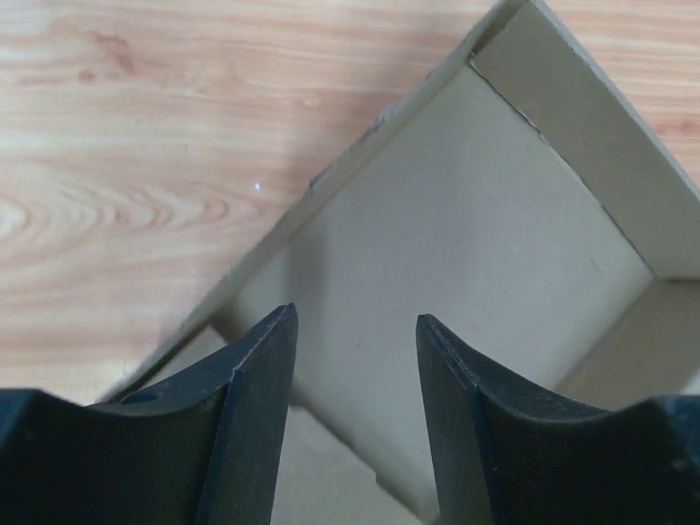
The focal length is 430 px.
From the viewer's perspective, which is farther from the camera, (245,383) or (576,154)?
(576,154)

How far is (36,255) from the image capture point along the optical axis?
220 millimetres

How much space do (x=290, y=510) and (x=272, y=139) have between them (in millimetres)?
195

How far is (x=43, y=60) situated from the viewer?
21.7 centimetres

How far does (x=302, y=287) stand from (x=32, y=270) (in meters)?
0.141

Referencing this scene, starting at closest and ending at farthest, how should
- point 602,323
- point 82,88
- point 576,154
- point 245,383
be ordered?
point 245,383 → point 82,88 → point 576,154 → point 602,323

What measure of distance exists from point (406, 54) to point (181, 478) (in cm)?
24.1

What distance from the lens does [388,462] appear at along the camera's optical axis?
0.248m

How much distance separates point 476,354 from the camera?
103mm

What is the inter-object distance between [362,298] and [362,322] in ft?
0.045

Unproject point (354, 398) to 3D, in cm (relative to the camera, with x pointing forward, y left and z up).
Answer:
(24.4, 0.1, -7.6)

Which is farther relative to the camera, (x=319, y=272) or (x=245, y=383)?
(x=319, y=272)

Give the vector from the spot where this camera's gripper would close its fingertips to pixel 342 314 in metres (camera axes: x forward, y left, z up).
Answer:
(0.092, 0.007, -0.009)

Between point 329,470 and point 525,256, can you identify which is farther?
point 525,256

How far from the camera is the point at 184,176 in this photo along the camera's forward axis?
0.228 meters

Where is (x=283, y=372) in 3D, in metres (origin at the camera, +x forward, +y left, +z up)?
(0.128, 0.022, -0.032)

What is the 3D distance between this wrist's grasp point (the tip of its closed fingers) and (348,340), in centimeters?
9.6

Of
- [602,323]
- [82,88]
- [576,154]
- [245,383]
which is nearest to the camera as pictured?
[245,383]

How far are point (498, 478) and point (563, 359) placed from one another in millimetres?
225

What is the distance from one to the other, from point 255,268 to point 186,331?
0.050 m

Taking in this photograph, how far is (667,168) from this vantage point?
0.200 meters

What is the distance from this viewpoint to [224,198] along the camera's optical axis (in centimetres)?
23.1

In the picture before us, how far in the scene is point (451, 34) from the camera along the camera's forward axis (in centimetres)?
24.3

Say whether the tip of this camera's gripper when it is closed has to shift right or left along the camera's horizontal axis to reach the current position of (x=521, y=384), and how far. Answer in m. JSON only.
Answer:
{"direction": "right", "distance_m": 0.033}

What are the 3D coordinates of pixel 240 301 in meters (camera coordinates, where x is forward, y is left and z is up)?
(0.235, 0.064, -0.019)

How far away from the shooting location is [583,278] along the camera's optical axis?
259mm

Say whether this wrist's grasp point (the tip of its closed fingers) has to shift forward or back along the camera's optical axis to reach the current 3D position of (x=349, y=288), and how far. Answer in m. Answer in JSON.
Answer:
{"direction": "forward", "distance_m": 0.092}
